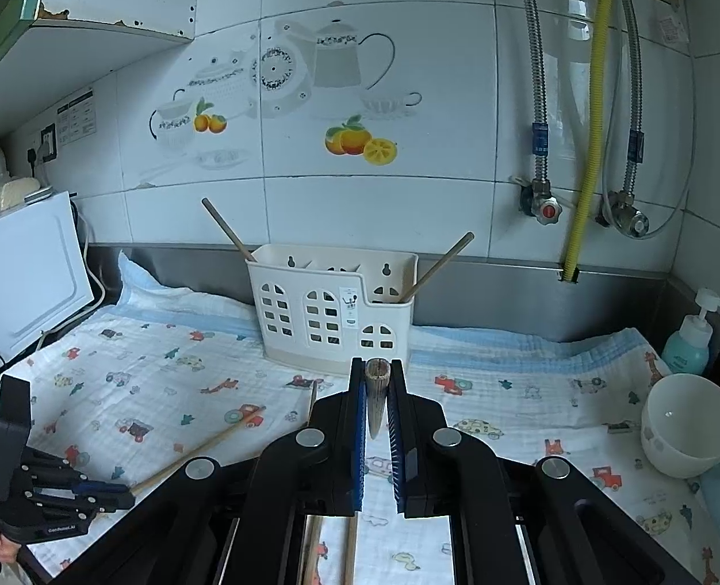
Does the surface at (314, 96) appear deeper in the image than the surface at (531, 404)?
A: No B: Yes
B

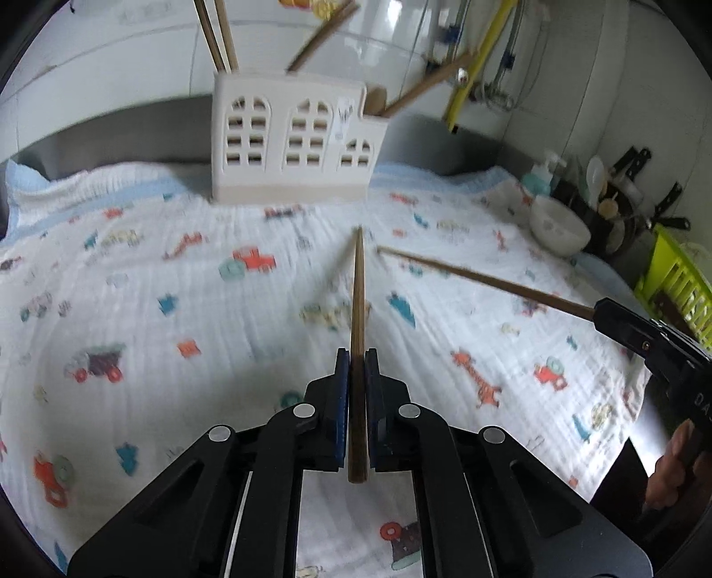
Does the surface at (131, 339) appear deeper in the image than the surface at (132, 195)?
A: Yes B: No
B

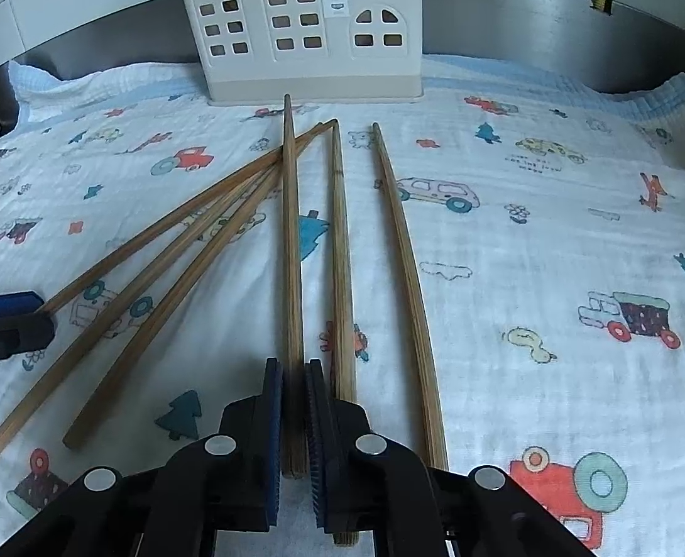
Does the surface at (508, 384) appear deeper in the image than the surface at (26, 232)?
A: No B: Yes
A

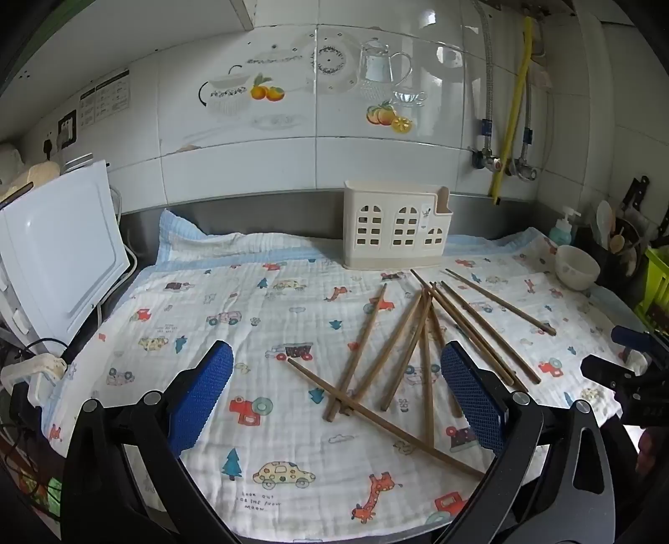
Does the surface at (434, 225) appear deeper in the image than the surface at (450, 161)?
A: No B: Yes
A

